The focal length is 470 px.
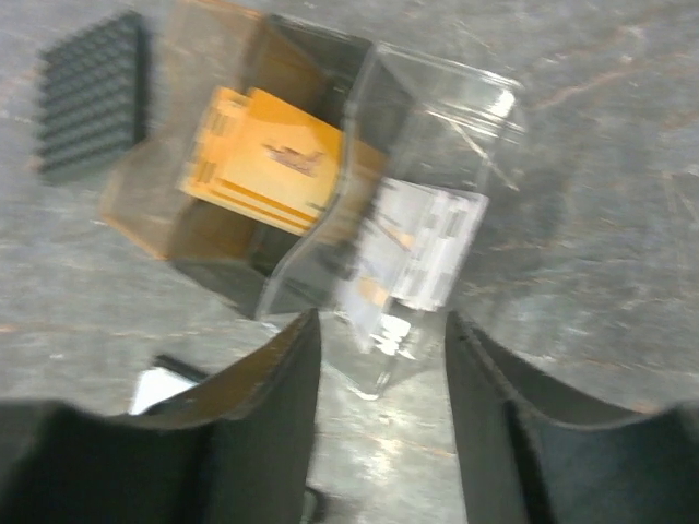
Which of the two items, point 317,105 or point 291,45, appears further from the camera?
point 317,105

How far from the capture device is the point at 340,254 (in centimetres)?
30.6

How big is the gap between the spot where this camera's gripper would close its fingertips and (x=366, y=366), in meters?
0.16

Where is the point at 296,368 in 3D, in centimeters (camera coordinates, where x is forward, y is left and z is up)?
(10.7, 1.2, -2.4)

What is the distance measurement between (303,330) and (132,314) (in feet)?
1.10

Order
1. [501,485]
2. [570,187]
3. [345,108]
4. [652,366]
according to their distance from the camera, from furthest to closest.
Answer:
1. [345,108]
2. [570,187]
3. [652,366]
4. [501,485]

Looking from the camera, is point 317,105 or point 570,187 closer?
point 570,187

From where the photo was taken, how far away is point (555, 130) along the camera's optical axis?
0.25m

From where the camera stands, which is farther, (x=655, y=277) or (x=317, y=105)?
(x=317, y=105)

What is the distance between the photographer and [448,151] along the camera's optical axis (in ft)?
0.92

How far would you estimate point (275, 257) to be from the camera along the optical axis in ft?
1.11

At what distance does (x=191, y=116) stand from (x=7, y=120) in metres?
0.28

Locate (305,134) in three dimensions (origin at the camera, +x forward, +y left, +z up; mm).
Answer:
(278, 25, 74)

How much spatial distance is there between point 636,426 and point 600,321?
0.720ft

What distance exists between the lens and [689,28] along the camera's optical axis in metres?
0.22

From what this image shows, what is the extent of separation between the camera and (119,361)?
41.4 cm

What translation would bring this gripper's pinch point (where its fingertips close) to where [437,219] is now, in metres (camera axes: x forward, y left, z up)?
(0.064, -0.030, 0.036)

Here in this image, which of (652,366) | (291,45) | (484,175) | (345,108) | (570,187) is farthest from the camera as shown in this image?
(345,108)

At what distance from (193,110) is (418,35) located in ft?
0.65

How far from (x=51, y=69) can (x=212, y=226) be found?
0.29 m

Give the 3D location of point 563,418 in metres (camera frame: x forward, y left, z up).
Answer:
(0.064, -0.030, -0.022)

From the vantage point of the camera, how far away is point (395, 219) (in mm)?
252

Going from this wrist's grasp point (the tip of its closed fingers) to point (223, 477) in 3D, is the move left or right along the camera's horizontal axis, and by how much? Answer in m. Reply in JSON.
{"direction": "left", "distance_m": 0.027}

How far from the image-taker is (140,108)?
0.42 m

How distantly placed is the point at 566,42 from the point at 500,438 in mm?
252

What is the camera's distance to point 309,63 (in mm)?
314

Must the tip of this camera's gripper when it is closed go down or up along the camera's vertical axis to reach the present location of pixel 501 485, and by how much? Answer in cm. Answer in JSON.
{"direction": "down", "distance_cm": 1.9}
